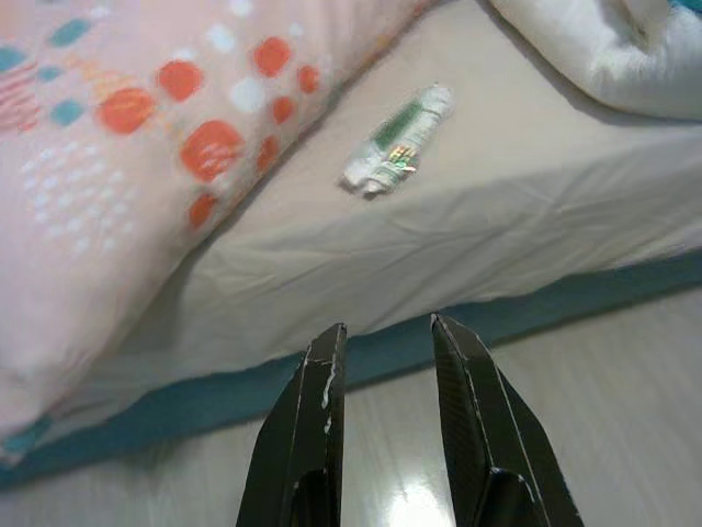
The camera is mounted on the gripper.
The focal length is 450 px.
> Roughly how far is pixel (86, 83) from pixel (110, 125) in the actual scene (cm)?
3.9
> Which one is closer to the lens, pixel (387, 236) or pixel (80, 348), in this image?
pixel (80, 348)
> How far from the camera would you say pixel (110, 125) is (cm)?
29.7
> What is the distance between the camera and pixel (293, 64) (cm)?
38.4
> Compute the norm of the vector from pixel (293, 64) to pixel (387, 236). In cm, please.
16.8
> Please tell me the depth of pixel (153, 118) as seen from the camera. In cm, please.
31.0
